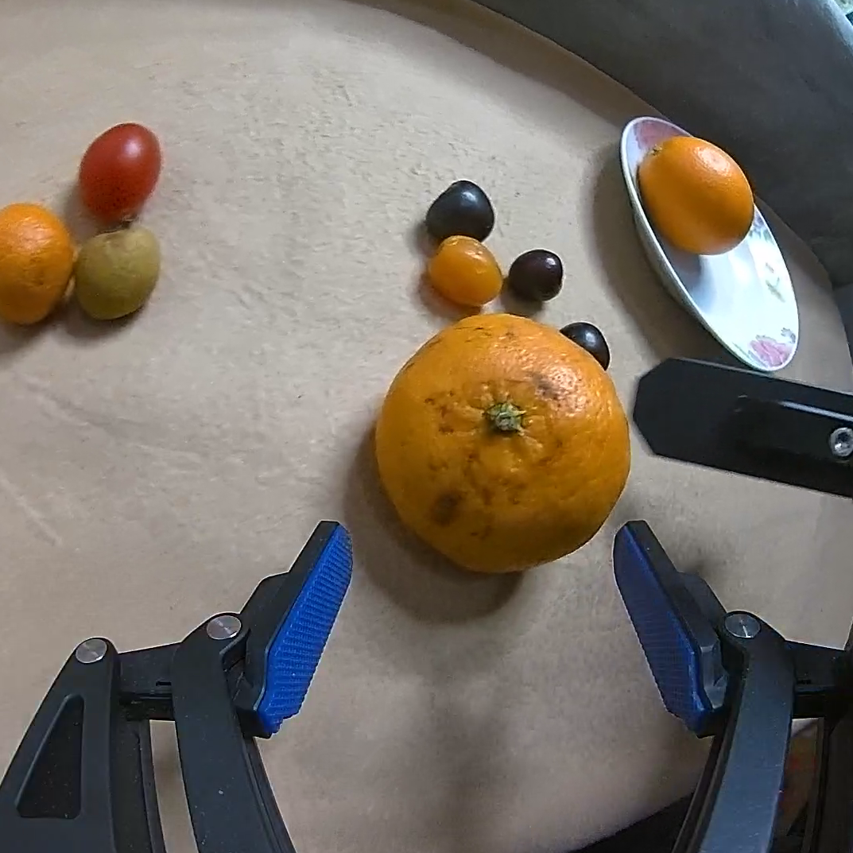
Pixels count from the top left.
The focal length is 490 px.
(1) Considering only the small orange tomato @ x=466, y=269 and the greenish-brown fruit @ x=118, y=273, is the greenish-brown fruit @ x=118, y=273 in the foreground or the background? Return JSON.
Solution: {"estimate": "the foreground"}
(2) A vertical line sweeps across the photo from right to left. Which does it reach last, the greenish-brown fruit @ x=118, y=273 or the big orange @ x=502, y=443? Return JSON.
Solution: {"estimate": "the greenish-brown fruit"}
(3) Which item needs only a narrow doorway for the arm to carry it through, the big orange @ x=502, y=443 or the small orange tomato @ x=466, y=269? Return JSON.
Solution: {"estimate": "the small orange tomato"}
(4) If each half of the frame held a separate inventory, which half's inventory, left or right, would contain the smooth orange @ x=696, y=194? Return JSON.
Solution: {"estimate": "right"}
(5) If a gradient fades the image to black at its bottom edge, which of the big orange @ x=502, y=443 or the greenish-brown fruit @ x=118, y=273 would be dimmed more? Return JSON.
Solution: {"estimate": "the big orange"}
(6) If I poke the smooth orange @ x=696, y=194 on its right side, will it slide toward the centre of the photo? Return JSON.
Solution: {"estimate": "yes"}
